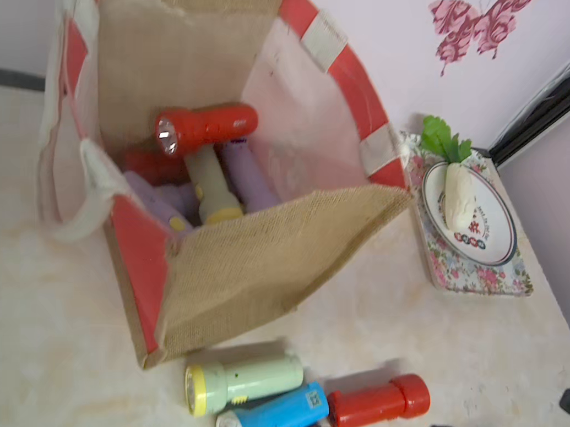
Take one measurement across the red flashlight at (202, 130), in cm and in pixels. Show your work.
True size ≈ 12.4 cm
Edge pixels: (153, 134), (257, 127)
Apparent size = √((257 - 153)² + (134 - 127)²) = 104 px
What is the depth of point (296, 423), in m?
0.375
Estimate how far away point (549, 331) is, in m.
0.636
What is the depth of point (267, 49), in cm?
38.9
